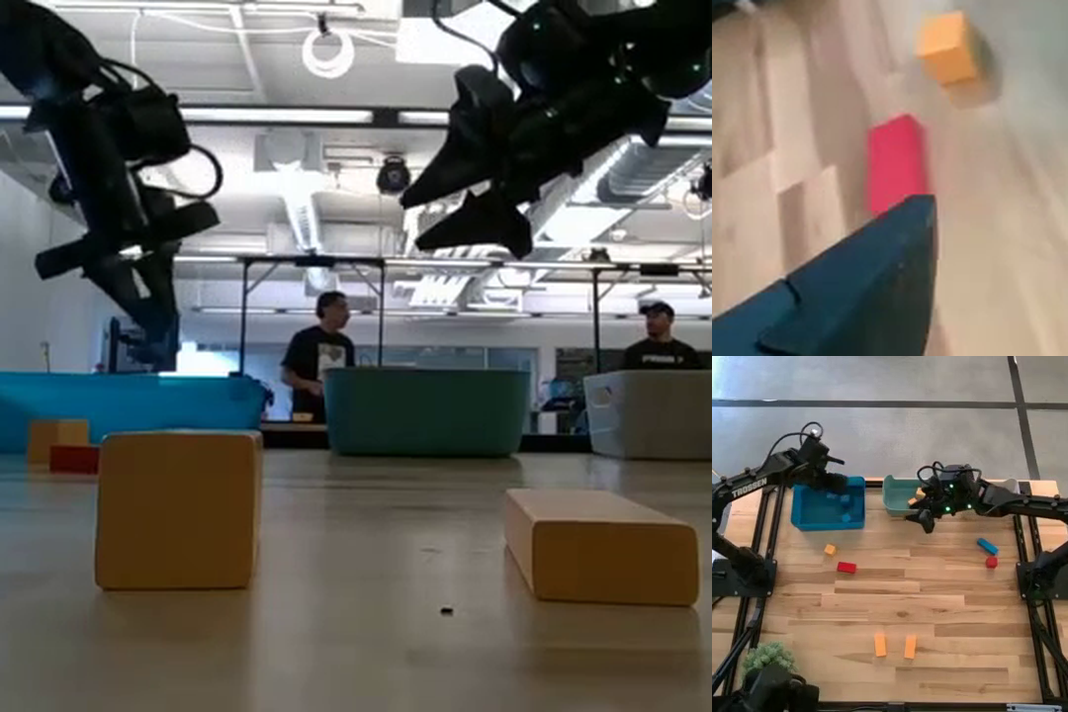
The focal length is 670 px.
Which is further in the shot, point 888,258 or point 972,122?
point 972,122

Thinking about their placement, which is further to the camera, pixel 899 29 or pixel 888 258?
pixel 899 29

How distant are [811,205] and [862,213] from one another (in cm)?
4.1

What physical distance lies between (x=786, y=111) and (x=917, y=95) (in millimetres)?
108

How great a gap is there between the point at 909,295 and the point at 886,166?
29.9 centimetres

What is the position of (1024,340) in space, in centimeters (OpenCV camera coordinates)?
(6.3, 7.6, 31.2)

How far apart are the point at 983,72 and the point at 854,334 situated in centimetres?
34.8

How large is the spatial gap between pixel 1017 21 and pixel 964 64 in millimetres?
51

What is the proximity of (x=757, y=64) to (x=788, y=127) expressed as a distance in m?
0.086

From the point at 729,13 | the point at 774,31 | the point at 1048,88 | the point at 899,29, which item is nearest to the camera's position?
the point at 1048,88

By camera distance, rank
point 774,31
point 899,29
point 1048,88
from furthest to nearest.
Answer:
point 774,31 → point 899,29 → point 1048,88

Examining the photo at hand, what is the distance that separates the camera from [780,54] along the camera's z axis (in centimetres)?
53.2

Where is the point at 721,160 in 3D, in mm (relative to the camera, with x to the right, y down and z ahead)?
(-115, -14, 503)

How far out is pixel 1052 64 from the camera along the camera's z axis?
15.00 inches

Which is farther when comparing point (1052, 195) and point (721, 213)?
point (721, 213)

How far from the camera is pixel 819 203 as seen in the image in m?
0.429

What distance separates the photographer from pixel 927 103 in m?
0.420

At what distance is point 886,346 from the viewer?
8.5 centimetres

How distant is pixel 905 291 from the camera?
0.090 m

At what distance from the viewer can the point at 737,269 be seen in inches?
17.31

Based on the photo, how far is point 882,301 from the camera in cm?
8.2

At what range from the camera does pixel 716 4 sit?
59.7 centimetres

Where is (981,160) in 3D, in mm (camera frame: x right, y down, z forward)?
(52, -10, 376)
